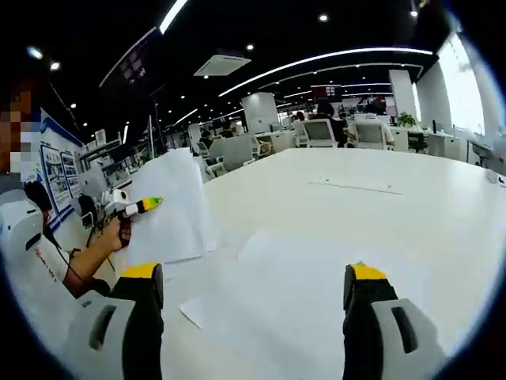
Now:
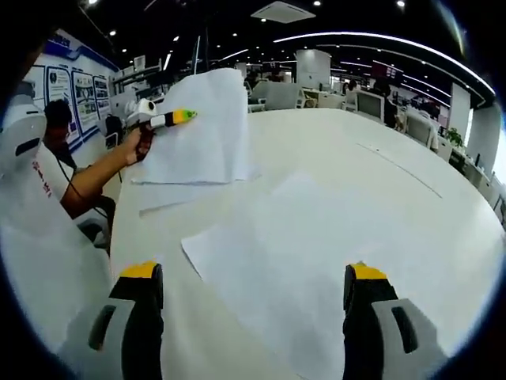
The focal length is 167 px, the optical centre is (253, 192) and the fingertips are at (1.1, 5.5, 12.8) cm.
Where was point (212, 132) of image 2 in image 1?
[179, 213]
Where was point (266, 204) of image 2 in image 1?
[238, 267]
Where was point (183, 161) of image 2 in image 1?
[160, 243]
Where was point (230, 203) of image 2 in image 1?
[208, 273]
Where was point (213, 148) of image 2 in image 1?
[183, 227]
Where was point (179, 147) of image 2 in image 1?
[154, 231]
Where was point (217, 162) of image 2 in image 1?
[188, 239]
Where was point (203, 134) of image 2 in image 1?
[172, 216]
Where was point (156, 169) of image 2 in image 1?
[140, 252]
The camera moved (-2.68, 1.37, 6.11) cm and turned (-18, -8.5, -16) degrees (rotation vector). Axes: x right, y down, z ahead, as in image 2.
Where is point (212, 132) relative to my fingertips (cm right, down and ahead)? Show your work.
Same point in image 1: (179, 213)
Lens distortion: too large to triangulate
Depth ~ 27.5 cm
Right of the camera ~ -7.3 cm
Down from the camera ~ -10.5 cm
From the fingertips = (right, down, depth) - fingertips = (-7.3, -10.5, 27.5) - (1.1, 5.5, 12.8) = (-8.4, -16.0, 14.7) cm
If I closed now, would that point be between the fingertips? no
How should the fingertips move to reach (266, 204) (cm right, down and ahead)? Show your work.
Same point in image 1: (238, 267)
Lens distortion: too large to triangulate
Depth ~ 20.6 cm
Right of the camera = (x - centre x) * depth / focal length = (266 - 253) * 20.6 / 167 = 1.6 cm
Down from the camera = (y - centre y) * depth / focal length = (204 - 192) * 20.6 / 167 = 1.5 cm
From the fingertips = (right, down, depth) - fingertips = (1.6, 1.5, 20.6) - (1.1, 5.5, 12.8) = (0.5, -4.0, 7.8) cm
If I closed now, would that point be between the fingertips? no
